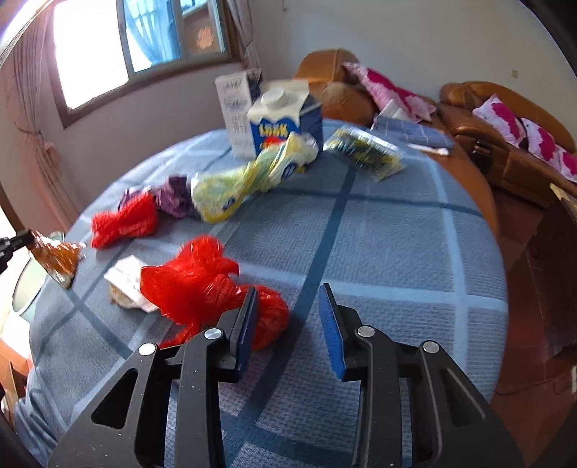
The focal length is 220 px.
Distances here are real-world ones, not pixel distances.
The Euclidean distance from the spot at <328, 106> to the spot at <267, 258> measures 97.3 centimeters.
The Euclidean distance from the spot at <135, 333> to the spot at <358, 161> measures 29.5 centimeters.
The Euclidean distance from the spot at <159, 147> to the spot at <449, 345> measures 177.6 centimeters.
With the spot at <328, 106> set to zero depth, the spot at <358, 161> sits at -63.5 centimeters.
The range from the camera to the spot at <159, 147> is 135.5 centimeters.
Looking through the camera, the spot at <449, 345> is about 9.2 centimeters away.
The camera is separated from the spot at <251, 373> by 10.9 centimeters.
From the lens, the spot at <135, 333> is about 13.2 centimeters away.
